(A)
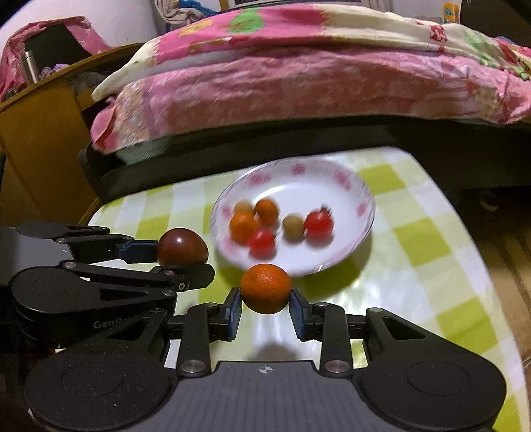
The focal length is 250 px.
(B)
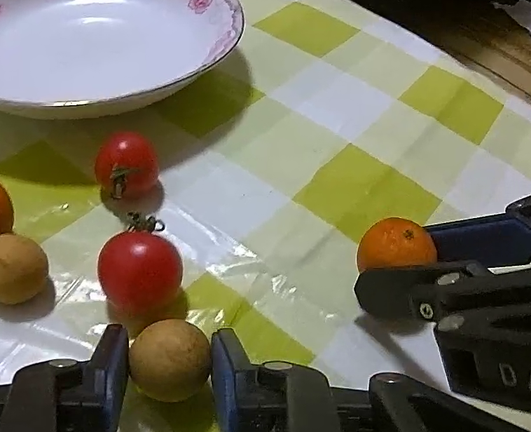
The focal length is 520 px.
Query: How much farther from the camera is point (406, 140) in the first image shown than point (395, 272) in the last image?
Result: 16 cm
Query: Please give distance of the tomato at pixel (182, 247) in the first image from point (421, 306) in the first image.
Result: 21 cm
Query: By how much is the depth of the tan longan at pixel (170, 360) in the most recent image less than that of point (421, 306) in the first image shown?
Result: 5 cm
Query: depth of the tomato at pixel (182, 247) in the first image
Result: 18 cm
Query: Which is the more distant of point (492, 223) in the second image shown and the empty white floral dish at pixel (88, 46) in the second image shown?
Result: the empty white floral dish at pixel (88, 46) in the second image shown
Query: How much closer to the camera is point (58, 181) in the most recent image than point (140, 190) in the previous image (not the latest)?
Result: 18 cm
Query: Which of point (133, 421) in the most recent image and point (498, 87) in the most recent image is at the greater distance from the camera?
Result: point (498, 87) in the most recent image
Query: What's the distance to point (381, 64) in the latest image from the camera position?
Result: 32 cm
